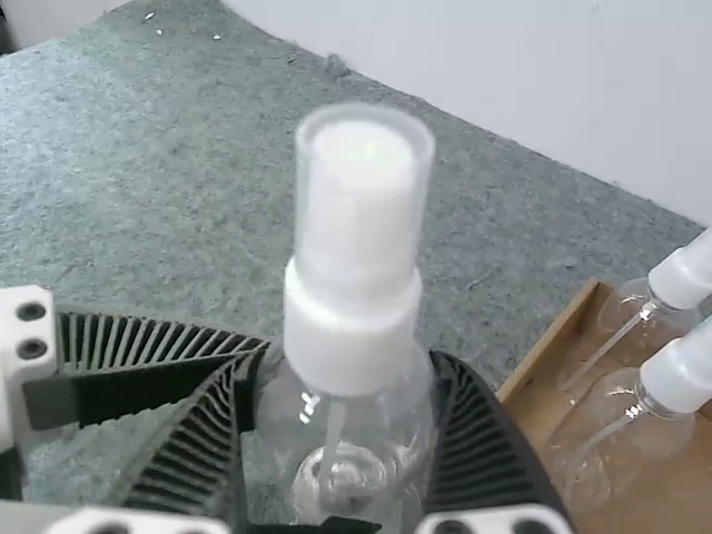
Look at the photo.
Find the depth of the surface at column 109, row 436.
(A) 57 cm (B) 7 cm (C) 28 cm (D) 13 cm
(C)
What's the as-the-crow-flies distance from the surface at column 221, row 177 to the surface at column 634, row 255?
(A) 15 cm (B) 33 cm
(B)
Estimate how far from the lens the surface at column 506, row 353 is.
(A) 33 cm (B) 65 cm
(A)
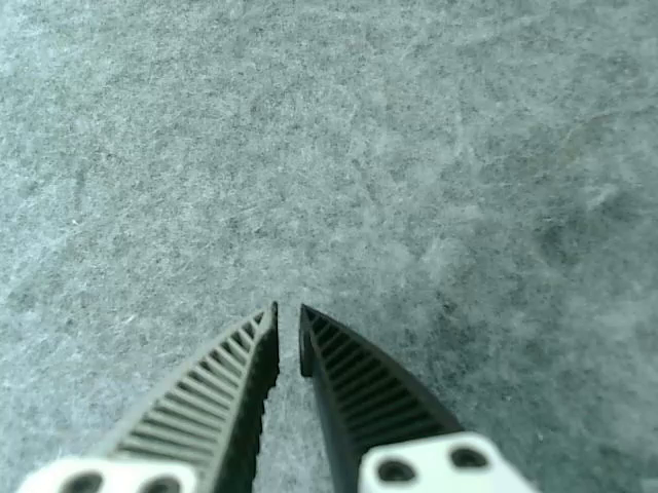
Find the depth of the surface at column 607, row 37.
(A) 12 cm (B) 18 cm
(B)
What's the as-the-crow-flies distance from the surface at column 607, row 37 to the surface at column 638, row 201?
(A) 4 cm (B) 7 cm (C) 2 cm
(B)
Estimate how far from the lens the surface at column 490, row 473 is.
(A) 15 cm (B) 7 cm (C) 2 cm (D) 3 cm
(B)
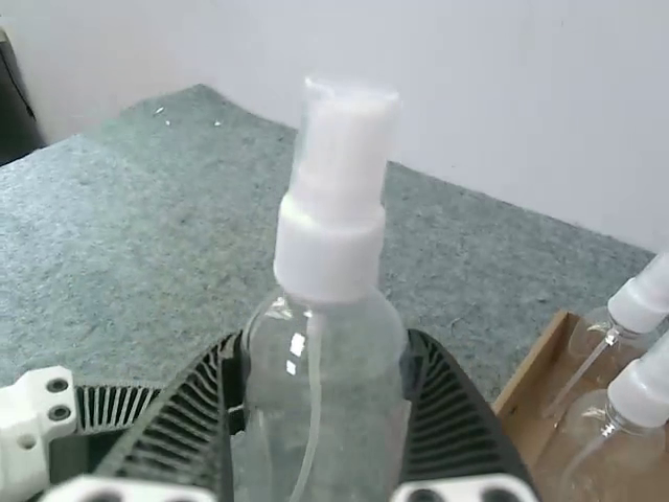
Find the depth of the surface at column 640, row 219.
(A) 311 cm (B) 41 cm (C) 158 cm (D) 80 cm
(B)
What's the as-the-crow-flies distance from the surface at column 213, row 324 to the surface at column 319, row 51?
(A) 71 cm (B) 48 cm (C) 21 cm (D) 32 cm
(D)
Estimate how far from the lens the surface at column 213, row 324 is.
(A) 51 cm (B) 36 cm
(B)
